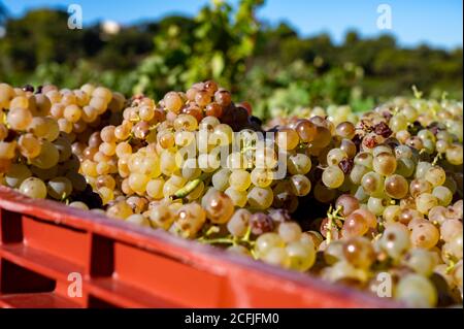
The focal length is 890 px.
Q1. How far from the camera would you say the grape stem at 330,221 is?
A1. about 39.3 centimeters

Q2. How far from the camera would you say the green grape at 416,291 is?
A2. about 31.5 centimeters

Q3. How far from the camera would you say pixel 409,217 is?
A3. about 40.9 centimeters

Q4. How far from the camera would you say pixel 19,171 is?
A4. about 40.7 centimeters

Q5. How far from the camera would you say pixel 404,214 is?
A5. about 41.2 centimeters

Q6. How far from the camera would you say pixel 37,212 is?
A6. about 37.8 centimeters

